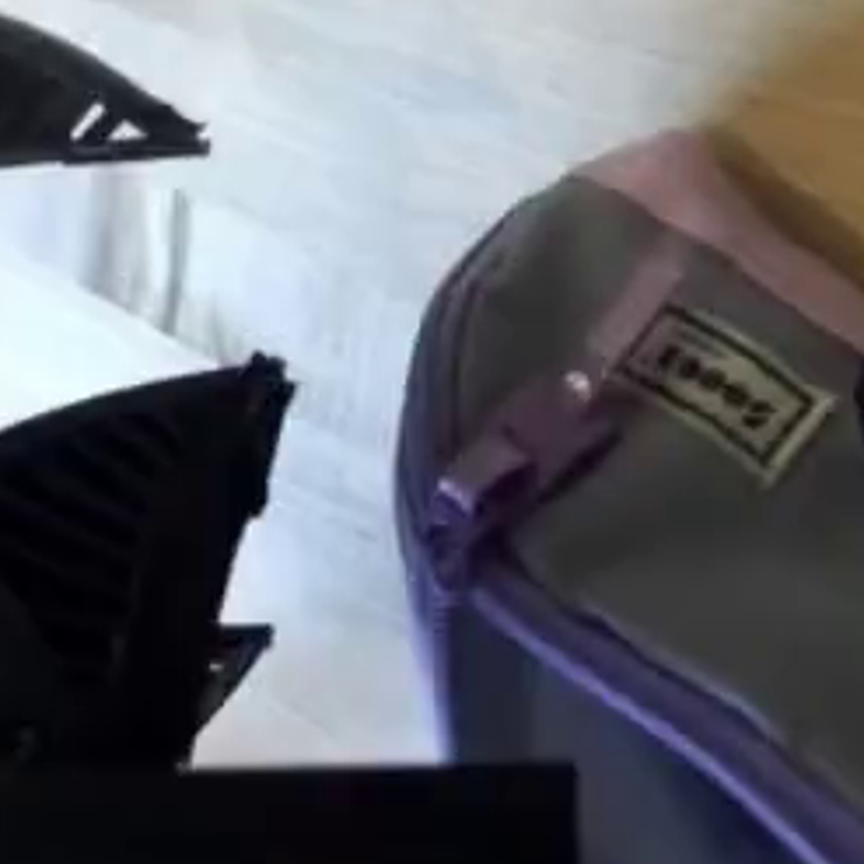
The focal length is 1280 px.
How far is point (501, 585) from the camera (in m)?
0.210
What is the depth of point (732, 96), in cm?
28.1
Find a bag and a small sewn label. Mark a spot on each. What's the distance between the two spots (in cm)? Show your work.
Bag: at (837, 589), depth ~ 20.6 cm
Small sewn label: at (704, 372), depth ~ 22.7 cm
Gap in the image plane ~ 3.9 cm
Depth gap = 22.7 - 20.6 = 2.1 cm
Total distance = sqrt(gap in the image plane**2 + depth gap**2) = sqrt(3.9**2 + 2.1**2) = 4.4 cm
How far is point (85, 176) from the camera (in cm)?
40.7
